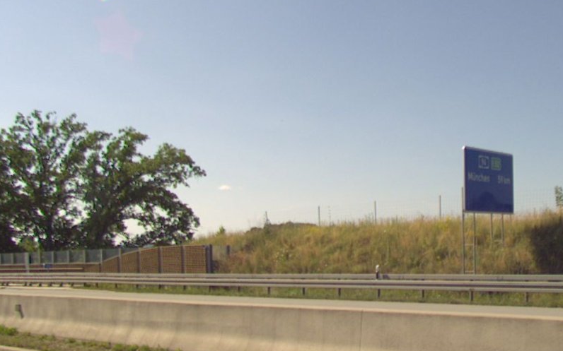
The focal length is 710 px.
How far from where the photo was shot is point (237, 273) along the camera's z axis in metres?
35.5

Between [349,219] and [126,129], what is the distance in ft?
148

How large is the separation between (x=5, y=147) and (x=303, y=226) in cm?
5034

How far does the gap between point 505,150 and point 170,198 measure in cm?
4863

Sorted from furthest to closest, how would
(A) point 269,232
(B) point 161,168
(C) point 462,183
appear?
(B) point 161,168, (A) point 269,232, (C) point 462,183

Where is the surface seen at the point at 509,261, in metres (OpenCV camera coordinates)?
(8.58, 3.12, 25.72)

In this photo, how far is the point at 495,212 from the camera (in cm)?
2711

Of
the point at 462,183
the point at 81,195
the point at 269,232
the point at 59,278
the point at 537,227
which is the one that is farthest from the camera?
the point at 81,195

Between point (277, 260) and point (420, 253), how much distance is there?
812 cm

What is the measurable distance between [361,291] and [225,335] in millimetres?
19893

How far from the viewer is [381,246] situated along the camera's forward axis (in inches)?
1243

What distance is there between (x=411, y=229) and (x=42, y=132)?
53511mm

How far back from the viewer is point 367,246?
32.7 m

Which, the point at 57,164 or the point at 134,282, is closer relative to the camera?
the point at 134,282

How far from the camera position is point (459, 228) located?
3007cm

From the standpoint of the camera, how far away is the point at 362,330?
830cm

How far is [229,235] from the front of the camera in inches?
1673

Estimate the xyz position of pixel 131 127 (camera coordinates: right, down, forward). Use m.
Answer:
(-15.45, -4.68, 76.43)

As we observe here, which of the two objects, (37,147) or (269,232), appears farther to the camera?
(37,147)

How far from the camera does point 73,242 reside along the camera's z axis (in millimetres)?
78217

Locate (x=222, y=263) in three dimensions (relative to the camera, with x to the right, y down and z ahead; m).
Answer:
(-3.06, 4.53, 37.21)

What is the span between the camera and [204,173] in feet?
232

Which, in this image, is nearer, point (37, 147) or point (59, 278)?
point (59, 278)
